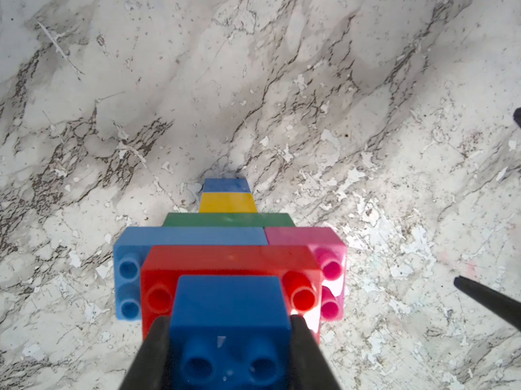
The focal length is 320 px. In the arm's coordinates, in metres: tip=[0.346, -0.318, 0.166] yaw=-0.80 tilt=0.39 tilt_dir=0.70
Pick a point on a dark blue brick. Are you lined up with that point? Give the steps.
Dark blue brick: pixel (229, 357)
Spot straight below the gripper: (221, 330)
Error right in the image ≈ 0.001 m
Error up in the image ≈ 0.008 m (as if seen from straight overhead; perspective puts the point's pixel below the landing spot)
Image right, in the arm's axes = (cos(yaw), sin(yaw)) = (cos(-0.80), sin(-0.80)) = (0.697, -0.717)
Image up, in the arm's axes = (-sin(yaw), cos(yaw)) = (0.717, 0.697)
Move = error right × image right + error up × image up = 0.001 × (0.697, -0.717) + 0.008 × (0.717, 0.697) = (0.006, 0.005) m
Goal = tip + move = (0.346, -0.318) + (0.006, 0.005) = (0.352, -0.313) m
Length of the move = √(0.006² + 0.005²) = 0.008 m
Lined up (within 0.02 m)? 0.008 < 0.02, so yes
